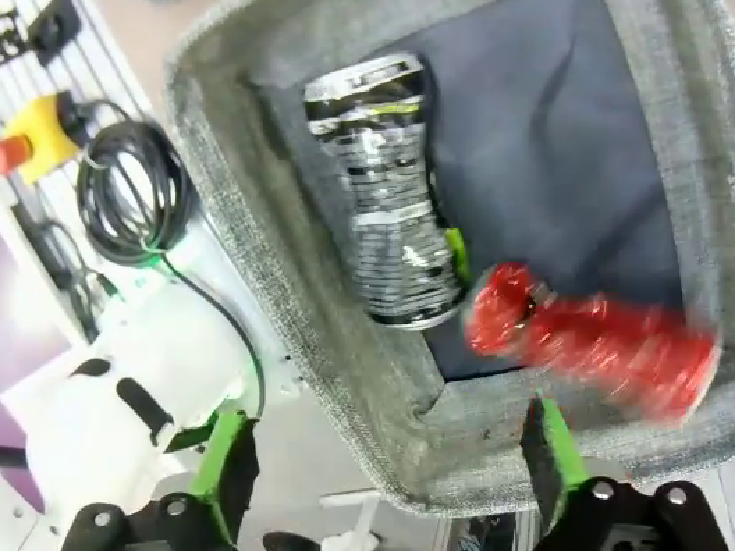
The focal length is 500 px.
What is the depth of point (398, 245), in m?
0.241
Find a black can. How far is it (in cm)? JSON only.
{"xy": [390, 202], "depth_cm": 23.3}
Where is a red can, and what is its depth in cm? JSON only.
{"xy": [583, 340], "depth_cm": 23.0}
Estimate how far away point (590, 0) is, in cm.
19.7
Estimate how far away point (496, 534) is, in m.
1.385
